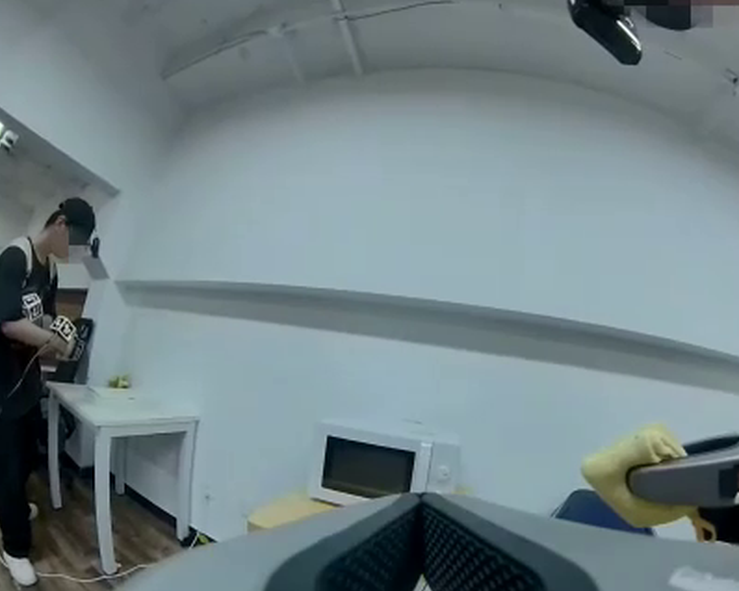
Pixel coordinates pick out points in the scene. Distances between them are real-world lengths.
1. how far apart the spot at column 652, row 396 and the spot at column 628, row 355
0.23 m
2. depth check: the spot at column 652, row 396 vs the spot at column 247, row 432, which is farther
the spot at column 247, row 432
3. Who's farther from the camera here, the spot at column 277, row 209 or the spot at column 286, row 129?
the spot at column 286, row 129
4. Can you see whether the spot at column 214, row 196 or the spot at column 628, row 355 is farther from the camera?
the spot at column 214, row 196
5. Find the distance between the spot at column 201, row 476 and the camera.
1.29 m
